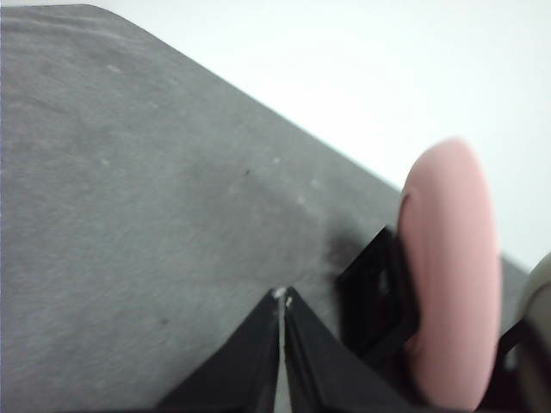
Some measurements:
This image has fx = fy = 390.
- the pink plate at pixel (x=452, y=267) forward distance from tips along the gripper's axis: 9.4 centimetres
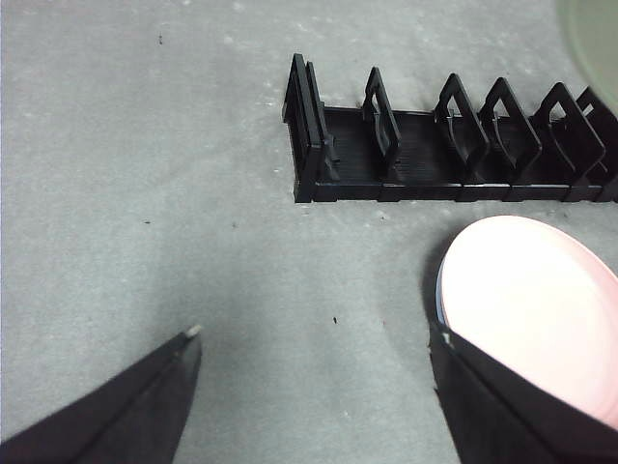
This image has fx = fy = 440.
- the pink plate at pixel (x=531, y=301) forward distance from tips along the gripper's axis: 25.8 centimetres
